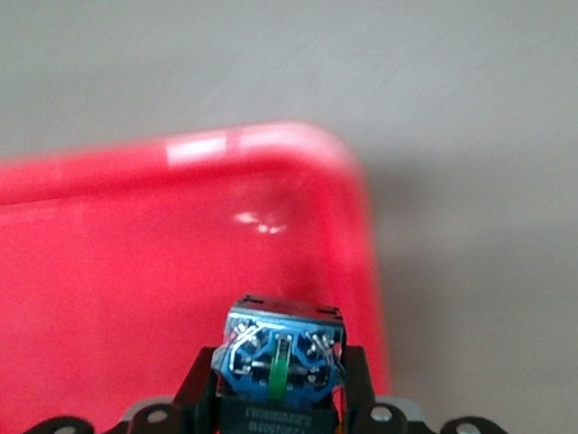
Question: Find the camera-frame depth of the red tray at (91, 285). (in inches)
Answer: 10.4

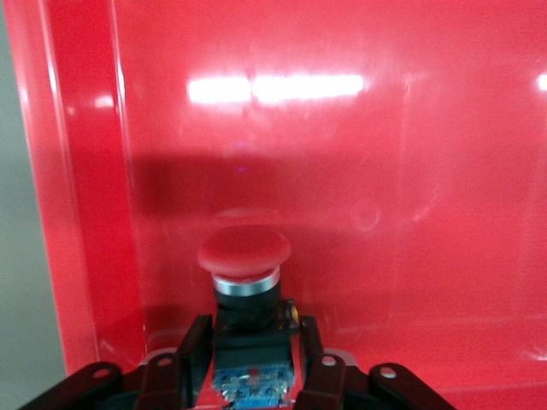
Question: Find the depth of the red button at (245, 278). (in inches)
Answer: 5.4

